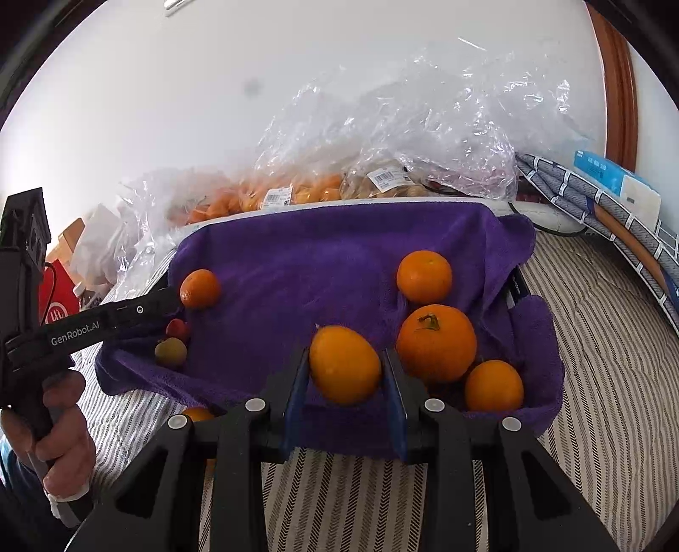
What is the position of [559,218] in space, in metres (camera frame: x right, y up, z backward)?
(0.236, 0.077, -0.206)

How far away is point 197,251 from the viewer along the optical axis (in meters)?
0.273

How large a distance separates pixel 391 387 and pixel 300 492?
8.3 centimetres

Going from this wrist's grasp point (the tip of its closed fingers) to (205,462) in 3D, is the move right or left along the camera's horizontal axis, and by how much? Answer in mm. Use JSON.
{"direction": "left", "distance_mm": 47}

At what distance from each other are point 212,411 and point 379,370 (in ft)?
0.322

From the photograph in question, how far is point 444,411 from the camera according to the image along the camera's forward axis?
7.3 centimetres

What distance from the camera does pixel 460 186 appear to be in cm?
24.4

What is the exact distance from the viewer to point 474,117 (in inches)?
8.54

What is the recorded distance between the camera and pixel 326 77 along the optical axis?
0.305 m

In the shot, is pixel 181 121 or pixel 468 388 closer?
pixel 468 388

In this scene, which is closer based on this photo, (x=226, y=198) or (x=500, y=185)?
(x=500, y=185)

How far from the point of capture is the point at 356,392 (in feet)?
0.328

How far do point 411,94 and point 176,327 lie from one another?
382mm

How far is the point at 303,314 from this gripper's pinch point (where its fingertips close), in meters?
0.076

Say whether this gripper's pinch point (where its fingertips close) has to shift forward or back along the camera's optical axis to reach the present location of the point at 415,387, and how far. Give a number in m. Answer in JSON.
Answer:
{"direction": "back", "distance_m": 0.041}

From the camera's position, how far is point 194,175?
354 mm

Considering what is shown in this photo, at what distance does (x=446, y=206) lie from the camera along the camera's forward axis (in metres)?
0.228

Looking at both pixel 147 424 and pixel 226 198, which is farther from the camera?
pixel 226 198

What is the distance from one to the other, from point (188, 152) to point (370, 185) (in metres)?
0.391

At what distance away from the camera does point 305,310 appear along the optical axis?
19.9 cm

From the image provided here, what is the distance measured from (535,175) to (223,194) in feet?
1.549

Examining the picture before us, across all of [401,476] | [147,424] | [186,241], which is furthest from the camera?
[186,241]

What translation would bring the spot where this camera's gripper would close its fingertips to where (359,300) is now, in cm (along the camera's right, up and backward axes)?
(1.0, 2.8, -6.5)

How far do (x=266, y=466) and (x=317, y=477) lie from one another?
0.031m

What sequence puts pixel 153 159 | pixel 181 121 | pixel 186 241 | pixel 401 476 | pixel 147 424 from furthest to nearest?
pixel 153 159, pixel 181 121, pixel 186 241, pixel 147 424, pixel 401 476

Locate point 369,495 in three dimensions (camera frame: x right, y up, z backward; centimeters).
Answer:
(1.2, -10.3, -10.0)

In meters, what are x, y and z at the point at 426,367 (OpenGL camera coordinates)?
(0.039, -0.037, -0.117)
